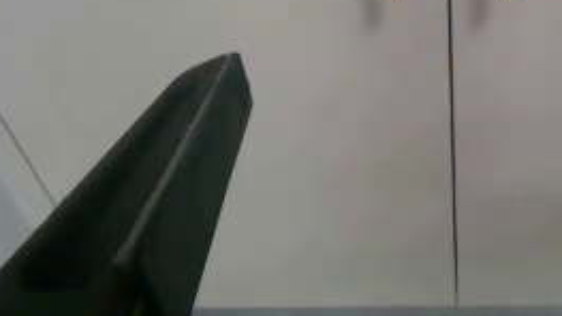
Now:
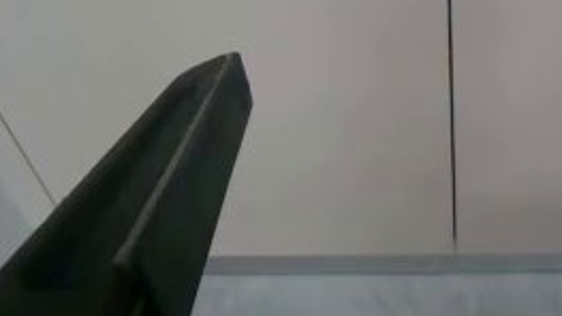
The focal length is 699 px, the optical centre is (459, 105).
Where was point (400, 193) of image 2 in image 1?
[406, 255]
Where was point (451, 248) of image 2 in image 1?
[453, 301]
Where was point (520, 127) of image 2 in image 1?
[515, 201]
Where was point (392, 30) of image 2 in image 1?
[400, 124]
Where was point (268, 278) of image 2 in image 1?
out of view
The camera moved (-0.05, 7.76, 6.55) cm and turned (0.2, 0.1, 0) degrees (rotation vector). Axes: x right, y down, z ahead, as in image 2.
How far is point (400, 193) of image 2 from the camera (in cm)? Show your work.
Match in image 1: (406, 255)
Lens distortion: small
With the camera's turn undone = (406, 255) rotated by (-0.2, -0.1, 0) degrees = (405, 258)
Parallax in y = 258 − 193 = 65 px
Pixels from centre = 258 − 105 = 153 px
Depth = (focal length × move down − pixels from centre × move ahead) / parallax = (699 × 7.76 − 153 × 6.55) / 65 = (5424.24 − 1002.15) / 65 = 4422.09 / 65 = 68.0 cm
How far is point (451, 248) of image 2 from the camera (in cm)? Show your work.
Match in image 1: (453, 301)
Lens distortion: small
With the camera's turn undone = (453, 301) rotated by (-0.2, -0.1, 0) degrees = (452, 304)
Parallax in y = 304 − 248 = 56 px
Pixels from centre = 304 − 105 = 199 px
Depth = (focal length × move down − pixels from centre × move ahead) / parallax = (699 × 7.76 − 199 × 6.55) / 56 = (5424.24 − 1303.45) / 56 = 4120.79 / 56 = 73.6 cm
